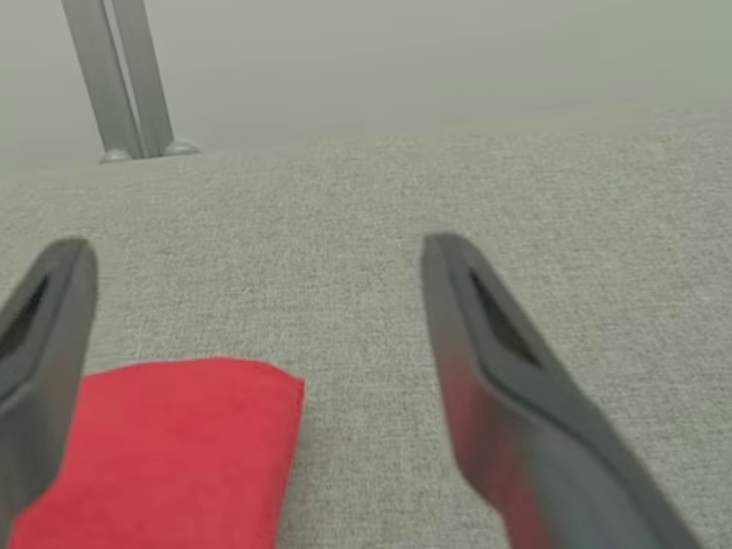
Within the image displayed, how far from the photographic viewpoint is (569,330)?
1.030ft

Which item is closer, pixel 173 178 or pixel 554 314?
pixel 554 314

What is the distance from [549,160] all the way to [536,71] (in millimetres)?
392

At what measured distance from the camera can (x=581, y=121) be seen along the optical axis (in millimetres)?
472

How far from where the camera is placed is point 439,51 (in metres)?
0.78

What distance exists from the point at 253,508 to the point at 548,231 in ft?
0.64

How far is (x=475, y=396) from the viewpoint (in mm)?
88

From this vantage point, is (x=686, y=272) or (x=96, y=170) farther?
(x=96, y=170)

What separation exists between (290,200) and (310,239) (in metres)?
0.04

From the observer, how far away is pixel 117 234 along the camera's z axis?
39.3 cm

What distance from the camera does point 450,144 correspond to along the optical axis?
460 millimetres

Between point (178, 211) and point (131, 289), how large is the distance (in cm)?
7.1

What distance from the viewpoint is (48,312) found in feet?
0.29

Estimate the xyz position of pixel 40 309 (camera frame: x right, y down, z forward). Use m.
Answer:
(-0.037, 0.004, 0.089)

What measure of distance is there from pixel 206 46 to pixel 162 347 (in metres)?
0.51

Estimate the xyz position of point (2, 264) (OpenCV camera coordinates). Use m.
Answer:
(-0.178, -0.004, 0.380)

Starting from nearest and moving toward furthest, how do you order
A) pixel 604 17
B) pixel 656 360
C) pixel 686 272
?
pixel 656 360, pixel 686 272, pixel 604 17

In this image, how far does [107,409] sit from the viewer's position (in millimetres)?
254

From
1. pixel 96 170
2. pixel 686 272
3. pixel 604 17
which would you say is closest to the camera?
pixel 686 272

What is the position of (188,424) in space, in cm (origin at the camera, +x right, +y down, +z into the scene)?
(-5.4, 4.6, 25.0)

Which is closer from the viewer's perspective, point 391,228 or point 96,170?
point 391,228

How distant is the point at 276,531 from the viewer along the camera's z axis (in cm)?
24.8
